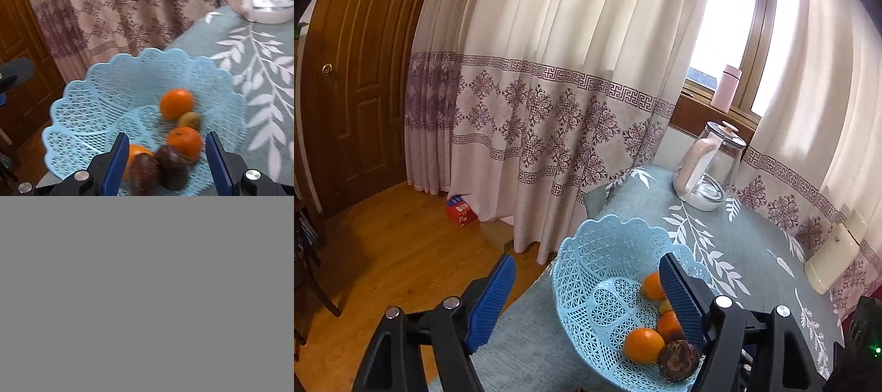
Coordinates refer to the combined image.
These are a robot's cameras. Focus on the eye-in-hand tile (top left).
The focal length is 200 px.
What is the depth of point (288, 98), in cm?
22.3
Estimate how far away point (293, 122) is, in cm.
19.5
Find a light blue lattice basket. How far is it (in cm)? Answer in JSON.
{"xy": [137, 66], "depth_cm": 28.3}
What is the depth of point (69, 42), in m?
1.289
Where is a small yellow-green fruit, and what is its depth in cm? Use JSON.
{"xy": [188, 119], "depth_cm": 21.4}
